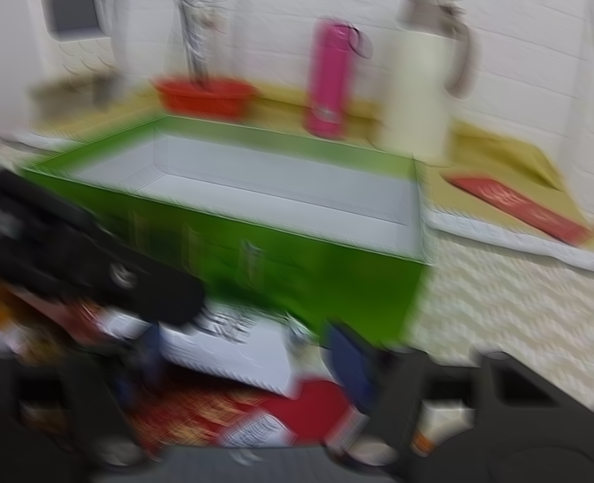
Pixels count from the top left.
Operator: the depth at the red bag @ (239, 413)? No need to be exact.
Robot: 14 cm
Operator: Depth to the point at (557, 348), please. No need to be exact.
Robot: 27 cm
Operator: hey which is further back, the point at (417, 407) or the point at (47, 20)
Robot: The point at (47, 20)
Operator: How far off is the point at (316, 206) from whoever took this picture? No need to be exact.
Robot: 43 cm
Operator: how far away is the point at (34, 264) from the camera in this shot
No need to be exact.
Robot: 8 cm
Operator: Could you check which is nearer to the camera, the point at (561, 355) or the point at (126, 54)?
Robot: The point at (561, 355)
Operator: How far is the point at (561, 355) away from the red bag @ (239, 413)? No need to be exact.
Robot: 24 cm
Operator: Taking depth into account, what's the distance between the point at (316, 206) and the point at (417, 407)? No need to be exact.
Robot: 36 cm
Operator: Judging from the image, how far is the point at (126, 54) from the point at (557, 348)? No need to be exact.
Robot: 94 cm
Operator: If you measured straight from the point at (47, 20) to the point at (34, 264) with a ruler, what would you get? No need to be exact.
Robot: 79 cm
